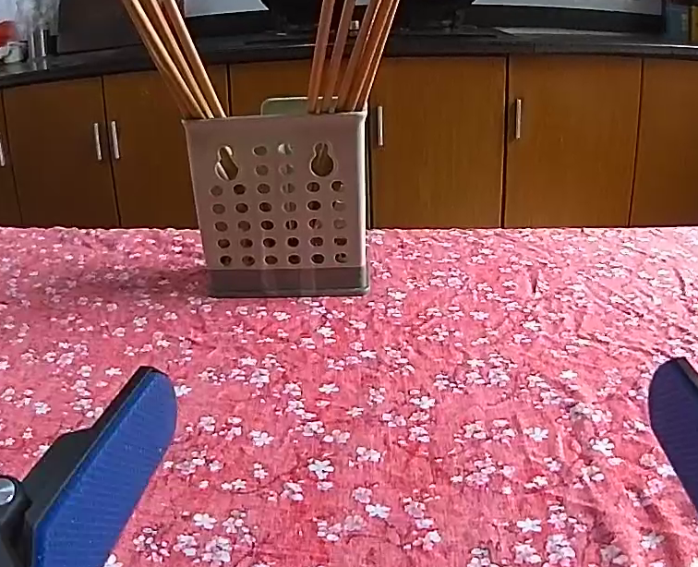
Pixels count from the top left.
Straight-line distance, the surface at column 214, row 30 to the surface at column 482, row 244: 1.71 m.
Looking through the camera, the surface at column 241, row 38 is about 1.61 m away.
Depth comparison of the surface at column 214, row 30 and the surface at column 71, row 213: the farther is the surface at column 214, row 30.
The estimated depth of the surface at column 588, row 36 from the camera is 1.55 m.
